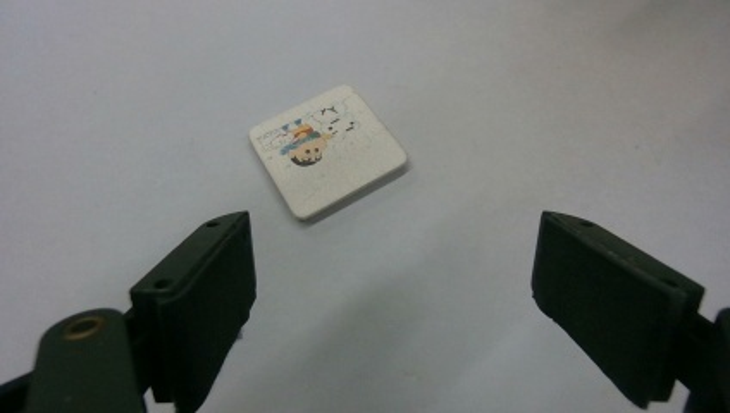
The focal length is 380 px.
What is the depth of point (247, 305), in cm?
9.2
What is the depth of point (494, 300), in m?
0.147
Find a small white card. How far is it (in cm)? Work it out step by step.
Position in the image: (327, 150)
Endpoints: (272, 178), (378, 119)
Span in pixels = sqrt((378 - 272)**2 + (178 - 119)**2) = 121 px
Actual span ~ 6.1 cm
Depth = focal length * actual span / span in pixels = 380 * 6.1 / 121 = 19.2 cm
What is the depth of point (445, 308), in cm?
14.6
